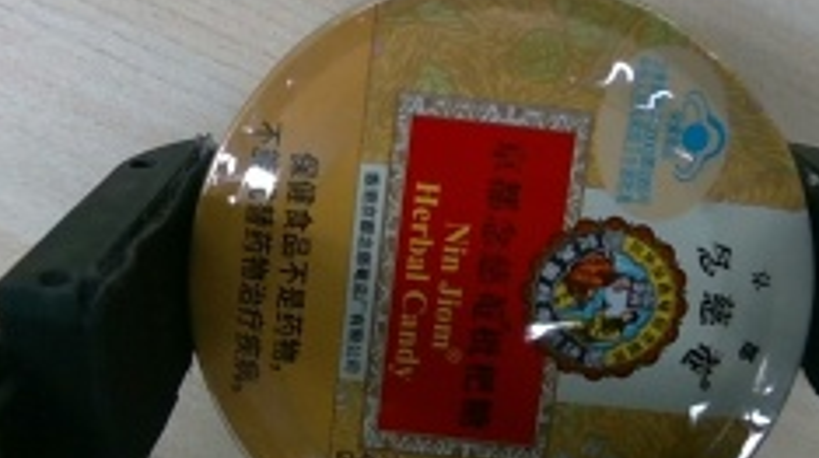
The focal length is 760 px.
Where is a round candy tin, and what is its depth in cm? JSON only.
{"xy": [502, 246], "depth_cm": 6.8}
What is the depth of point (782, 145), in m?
0.069
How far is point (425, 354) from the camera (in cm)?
6.9
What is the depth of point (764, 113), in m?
0.069
